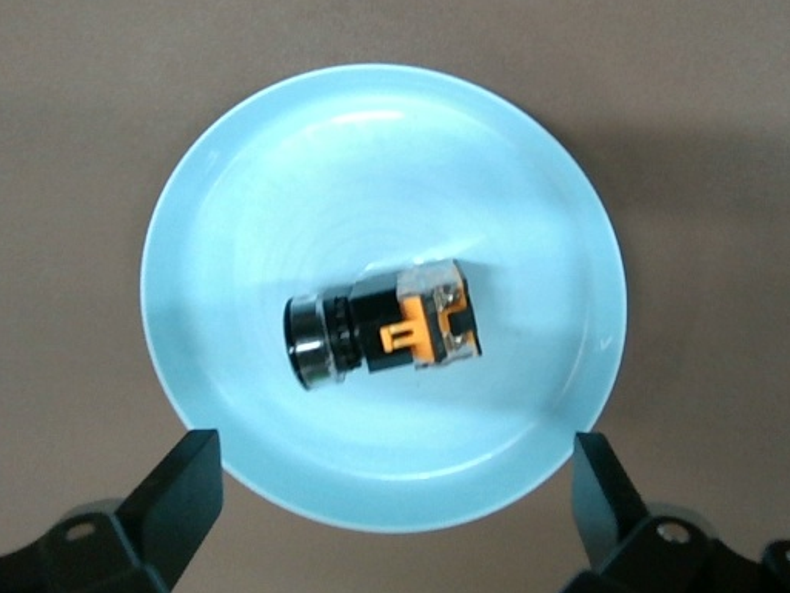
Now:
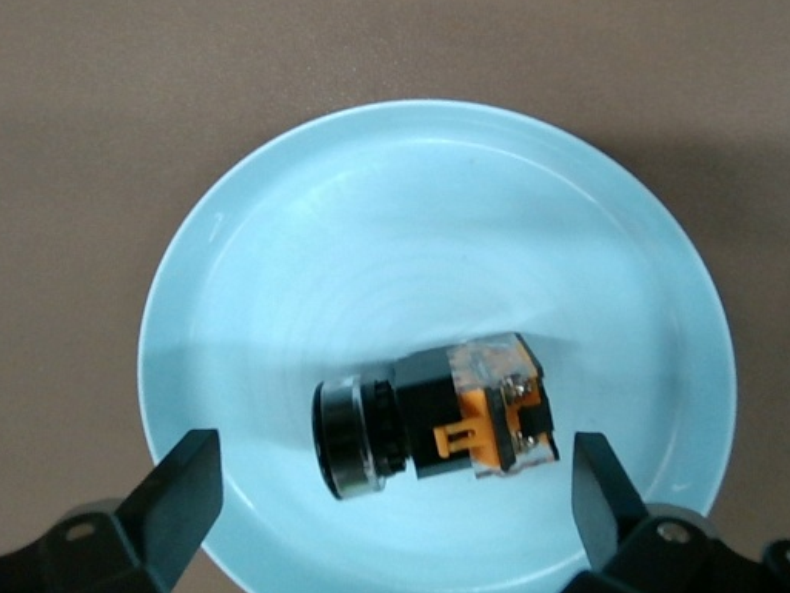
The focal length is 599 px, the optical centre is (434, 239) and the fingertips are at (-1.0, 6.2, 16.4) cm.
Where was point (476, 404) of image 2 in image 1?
[414, 309]
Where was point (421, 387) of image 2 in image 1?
[371, 298]
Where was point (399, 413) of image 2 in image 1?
[353, 319]
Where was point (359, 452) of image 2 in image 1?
[322, 351]
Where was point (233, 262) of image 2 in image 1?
[218, 203]
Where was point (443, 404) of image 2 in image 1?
[388, 310]
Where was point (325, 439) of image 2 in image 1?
[294, 341]
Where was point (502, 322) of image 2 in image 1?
[443, 251]
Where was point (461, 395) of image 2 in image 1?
[402, 302]
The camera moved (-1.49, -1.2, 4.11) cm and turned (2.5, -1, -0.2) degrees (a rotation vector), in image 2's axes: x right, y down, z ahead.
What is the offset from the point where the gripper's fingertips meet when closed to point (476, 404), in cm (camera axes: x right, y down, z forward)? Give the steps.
Same point in image 1: (414, 309)
Lens distortion: small
Without the rotation = (414, 309) rotated by (-2.5, 1, 0.2) degrees = (424, 336)
Parallax in y = 336 - 404 = -68 px
Pixels from centre = 336 - 239 = 97 px
Depth = (focal length * move down - pixels from centre * move ahead) / parallax = (599 * (-1.2) - 97 * 4.11) / (-68) = (-718.8 - 398.67) / (-68) = -1117.47 / (-68) = 16.4 cm
Right of the camera = (x - centre x) * depth / focal length = (476 - 434) * 16.4 / 599 = 1.1 cm
Down from the camera = (y - centre y) * depth / focal length = (404 - 239) * 16.4 / 599 = 4.5 cm
Offset = (right, down, depth) - fingertips = (1.1, 4.5, 16.4) - (-1.0, 6.2, 16.4) = (2.1, -1.7, 0.0) cm
Between the fingers? maybe
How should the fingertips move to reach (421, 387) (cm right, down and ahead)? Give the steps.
Same point in image 1: (371, 298)
Lens distortion: small
Without the rotation = (371, 298) rotated by (-2.5, 1, 0.2) degrees = (381, 324)
Parallax in y = 324 - 387 = -63 px
Pixels from centre = 324 - 239 = 85 px
Depth = (focal length * move down - pixels from centre * move ahead) / parallax = (599 * (-1.2) - 85 * 4.11) / (-63) = (-718.8 - 349.35) / (-63) = -1068.15 / (-63) = 17.0 cm
Right of the camera = (x - centre x) * depth / focal length = (421 - 434) * 17.0 / 599 = -0.4 cm
Down from the camera = (y - centre y) * depth / focal length = (387 - 239) * 17.0 / 599 = 4.2 cm
Offset = (right, down, depth) - fingertips = (-0.4, 4.2, 17.0) - (-1.0, 6.2, 16.4) = (0.6, -2.0, 0.6) cm
Between the fingers? no
